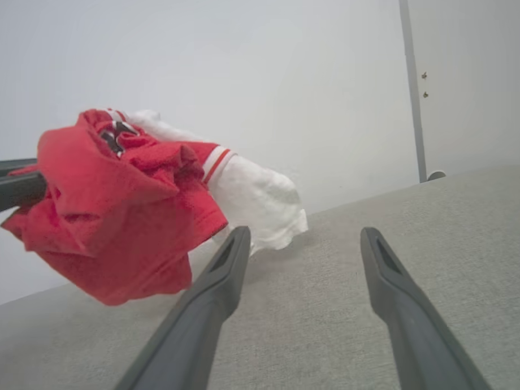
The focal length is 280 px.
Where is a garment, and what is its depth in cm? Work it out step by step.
Position in the image: (128, 211)
Edge pixels: (76, 284), (156, 139)
Span in the image = sqrt((156 - 76)**2 + (284 - 139)**2) = 166 px
Real span ~ 11.3 cm
Depth = focal length * real span / span in the image = 280 * 11.3 / 166 = 19.1 cm
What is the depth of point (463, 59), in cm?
53.2
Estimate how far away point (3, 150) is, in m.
0.496
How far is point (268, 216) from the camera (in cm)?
27.6
